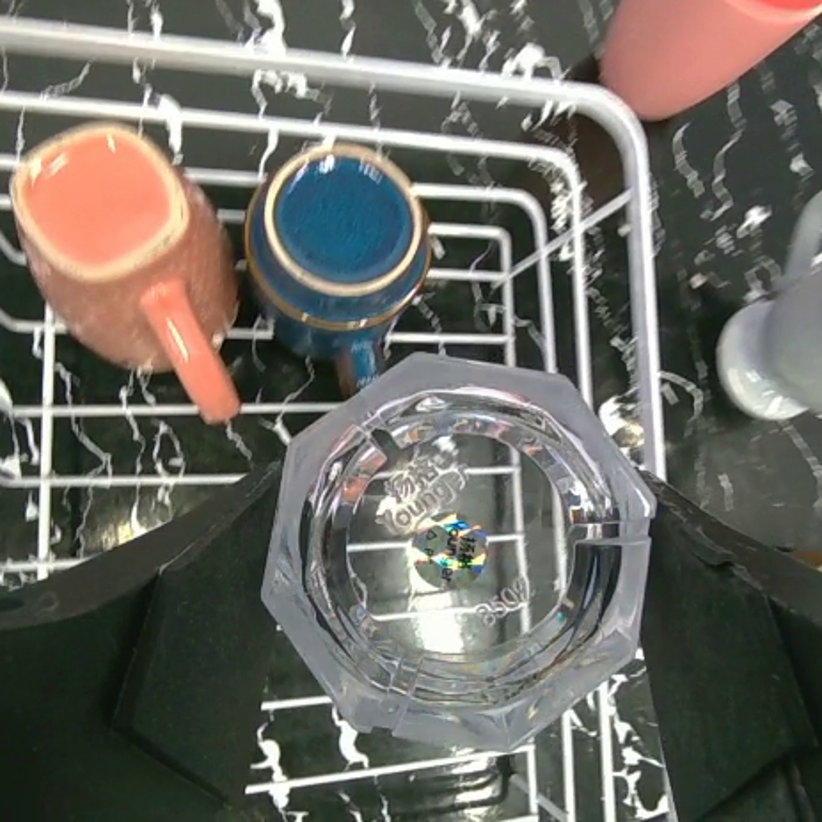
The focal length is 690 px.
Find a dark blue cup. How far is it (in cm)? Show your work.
Pixel: (334, 237)
Opposite edges: (249, 206), (414, 293)
Apparent span = √((414 − 249)² + (293 − 206)²) = 187 px
Real span ≈ 6.0 cm
Depth = focal length × real span / apparent span = 690 × 6.0 / 187 = 22.1 cm
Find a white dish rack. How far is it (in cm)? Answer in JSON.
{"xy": [636, 237], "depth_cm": 23.5}
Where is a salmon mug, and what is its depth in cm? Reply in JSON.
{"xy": [121, 237], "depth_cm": 19.5}
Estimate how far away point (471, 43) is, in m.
0.356
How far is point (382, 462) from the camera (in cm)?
11.5
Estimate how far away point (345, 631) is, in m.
0.112
